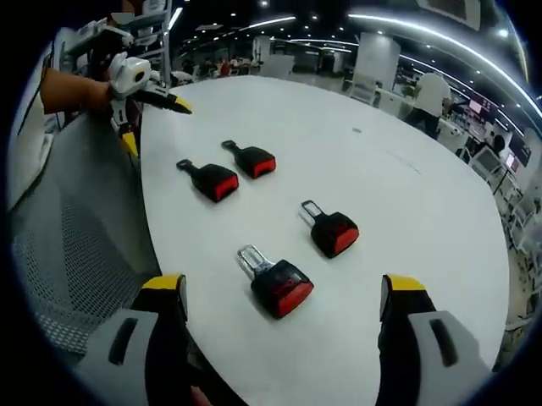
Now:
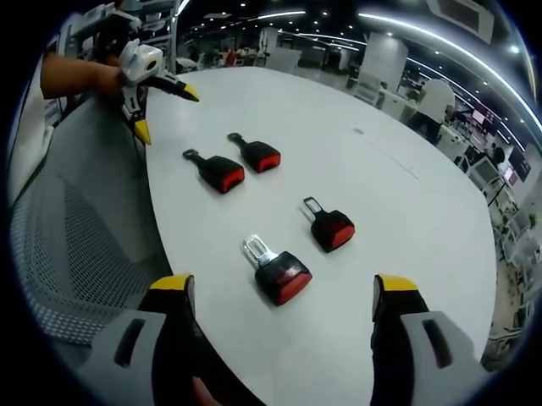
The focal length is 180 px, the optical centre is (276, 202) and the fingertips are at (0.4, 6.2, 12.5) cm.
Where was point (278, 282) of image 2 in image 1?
[276, 293]
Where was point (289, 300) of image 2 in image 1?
[289, 313]
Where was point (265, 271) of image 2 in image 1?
[262, 281]
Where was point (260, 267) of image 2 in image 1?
[256, 278]
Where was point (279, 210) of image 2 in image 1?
[276, 216]
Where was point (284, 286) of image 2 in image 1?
[282, 297]
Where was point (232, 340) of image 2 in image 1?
[229, 354]
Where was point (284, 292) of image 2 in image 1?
[283, 304]
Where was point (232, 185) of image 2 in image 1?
[226, 193]
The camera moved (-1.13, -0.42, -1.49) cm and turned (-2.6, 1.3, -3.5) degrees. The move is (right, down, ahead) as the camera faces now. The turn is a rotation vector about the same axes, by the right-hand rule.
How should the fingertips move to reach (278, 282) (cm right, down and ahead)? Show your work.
Match in image 1: (276, 293)
Lens distortion: too large to triangulate
Depth by eye ≈ 17.5 cm
Right of the camera ≈ 0.2 cm
Down from the camera ≈ 8.4 cm
From the fingertips = (right, down, depth) − fingertips = (0.2, 8.4, 17.5) − (0.4, 6.2, 12.5) = (-0.2, 2.2, 5.0) cm
Between the fingers? no
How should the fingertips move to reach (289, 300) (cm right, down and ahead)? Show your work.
Match in image 1: (289, 313)
Lens distortion: noticeable, but triangulation still works here
With the camera's turn undone = (289, 313) rotated by (2.6, -1.3, 3.5) degrees = (278, 302)
Shift in x = 278 − 289 = -11 px
Pixels from centre = 278 − 276 = 2 px
Depth = (focal length × move right − pixels from centre × move ahead) / shift = (180 × (-1.13) − 2 × (-1.49)) / (-11) = (-203.4 − (-2.98)) / (-11) = -200.42 / (-11) = 18.2 cm
Right of the camera ≈ 1.4 cm
Down from the camera ≈ 11.2 cm
From the fingertips = (right, down, depth) − fingertips = (1.4, 11.2, 18.2) − (0.4, 6.2, 12.5) = (1.0, 5.0, 5.7) cm
Between the fingers? no
